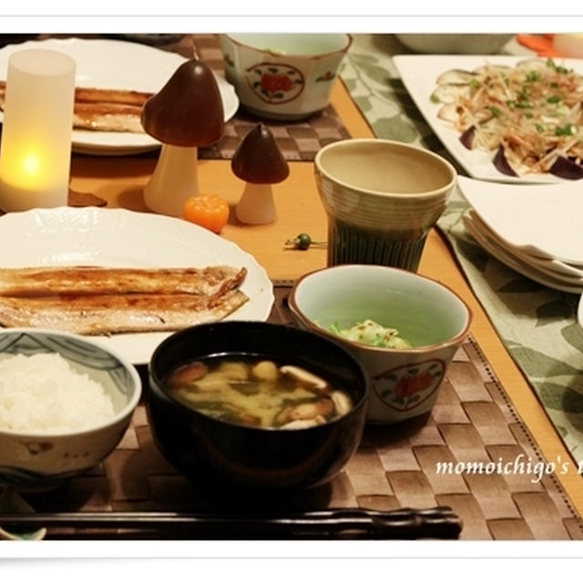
range to the wooden mushroom ornament at (181, 133) ... 1.22 meters
the white bowl with floral design at (395, 311) / the spot at pixel (256, 94) distance ... 0.40 meters
depth reading for the white bowl with floral design at (395, 311) ... 1.07 meters
the spot at pixel (579, 139) distance to camera ... 1.41 meters
camera-to-spot at pixel (506, 175) distance ... 1.35 meters
estimated depth of the spot at pixel (256, 94) ... 1.42 meters
the spot at pixel (304, 101) depth estimate ... 1.42 meters
direct distance the spot at pixel (579, 139)–the wooden mushroom ornament at (181, 133) ... 0.35 meters
